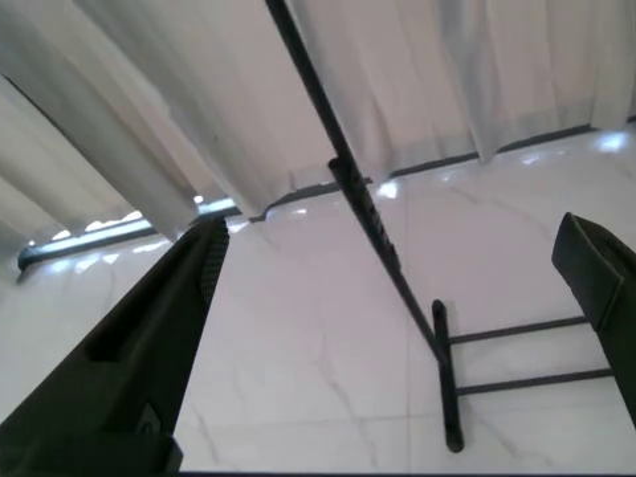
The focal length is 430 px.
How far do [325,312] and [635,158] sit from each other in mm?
1092

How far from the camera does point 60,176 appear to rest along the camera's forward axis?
1.894 m

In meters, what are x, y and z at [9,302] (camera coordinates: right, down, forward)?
(-1.440, 0.303, 2.153)

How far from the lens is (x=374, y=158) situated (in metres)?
1.582

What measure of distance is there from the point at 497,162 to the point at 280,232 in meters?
0.853

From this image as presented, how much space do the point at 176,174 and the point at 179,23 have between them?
640mm

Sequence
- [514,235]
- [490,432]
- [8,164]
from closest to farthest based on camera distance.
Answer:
[490,432] < [514,235] < [8,164]

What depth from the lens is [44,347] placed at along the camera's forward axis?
72.21 inches

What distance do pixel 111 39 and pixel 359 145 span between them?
813 mm

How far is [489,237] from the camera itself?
1310 millimetres

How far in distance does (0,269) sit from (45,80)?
3.913 feet

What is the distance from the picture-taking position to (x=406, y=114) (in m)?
1.484

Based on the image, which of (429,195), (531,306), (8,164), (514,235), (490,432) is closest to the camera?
(490,432)

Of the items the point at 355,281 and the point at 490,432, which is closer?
the point at 490,432

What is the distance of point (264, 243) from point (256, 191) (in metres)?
0.210

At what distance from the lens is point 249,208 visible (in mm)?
1752

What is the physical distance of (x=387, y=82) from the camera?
55.28 inches

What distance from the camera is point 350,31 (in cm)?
129.0

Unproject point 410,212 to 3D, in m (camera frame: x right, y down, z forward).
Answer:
(0.330, -0.092, 1.513)

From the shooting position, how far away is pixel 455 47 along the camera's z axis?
127.1 cm

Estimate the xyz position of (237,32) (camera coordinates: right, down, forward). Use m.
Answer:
(-0.236, -0.617, 1.314)

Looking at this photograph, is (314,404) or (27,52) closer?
(314,404)

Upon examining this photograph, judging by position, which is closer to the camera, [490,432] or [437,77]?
[490,432]
